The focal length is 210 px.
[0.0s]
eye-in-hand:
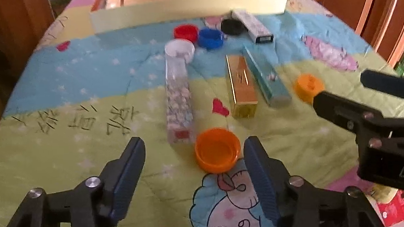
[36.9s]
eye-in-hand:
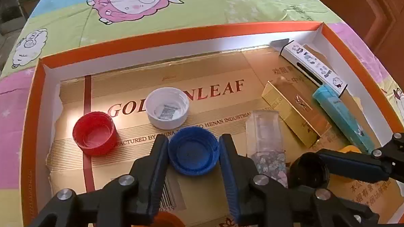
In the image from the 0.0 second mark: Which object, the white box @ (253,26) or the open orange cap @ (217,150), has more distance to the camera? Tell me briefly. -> The white box is the more distant one.
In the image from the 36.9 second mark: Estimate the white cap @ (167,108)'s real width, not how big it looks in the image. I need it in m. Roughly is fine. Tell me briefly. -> 0.03 meters or so.
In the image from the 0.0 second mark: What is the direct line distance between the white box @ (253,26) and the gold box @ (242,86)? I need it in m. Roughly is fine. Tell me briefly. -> Roughly 0.12 meters in a straight line.
